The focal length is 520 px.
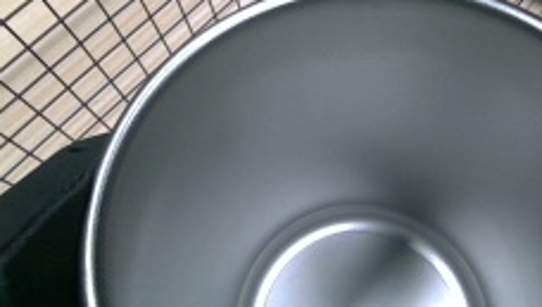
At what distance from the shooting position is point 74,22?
0.269 meters

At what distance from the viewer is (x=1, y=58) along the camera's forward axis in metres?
0.267

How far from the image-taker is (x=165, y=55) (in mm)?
254

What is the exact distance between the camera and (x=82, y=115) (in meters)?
0.247

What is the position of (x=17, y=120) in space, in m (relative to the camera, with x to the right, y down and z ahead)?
(-0.115, -0.016, 0.251)

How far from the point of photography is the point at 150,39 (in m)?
0.259

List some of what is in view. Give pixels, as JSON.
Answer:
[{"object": "steel cup", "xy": [386, 201]}]

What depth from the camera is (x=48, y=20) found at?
272mm

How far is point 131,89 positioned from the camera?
250 mm

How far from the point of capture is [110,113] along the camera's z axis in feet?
0.805
